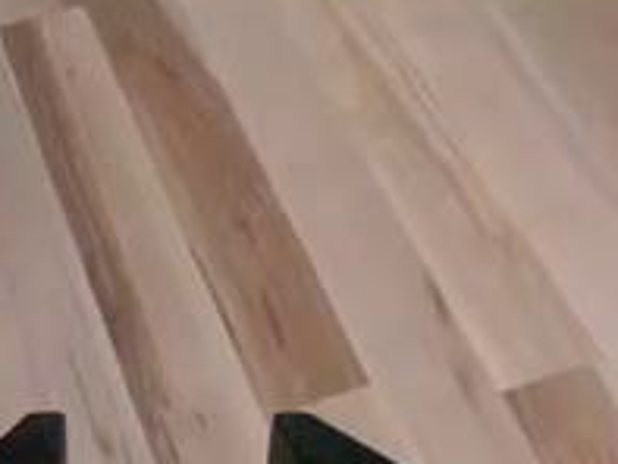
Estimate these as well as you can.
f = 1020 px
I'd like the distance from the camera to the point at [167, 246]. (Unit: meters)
0.420 meters.
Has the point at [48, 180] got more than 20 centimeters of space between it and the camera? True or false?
True.
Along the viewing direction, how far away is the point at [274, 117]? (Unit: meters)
0.465 meters.
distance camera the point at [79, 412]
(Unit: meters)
0.374 meters.
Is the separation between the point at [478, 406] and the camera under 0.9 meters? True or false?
True.
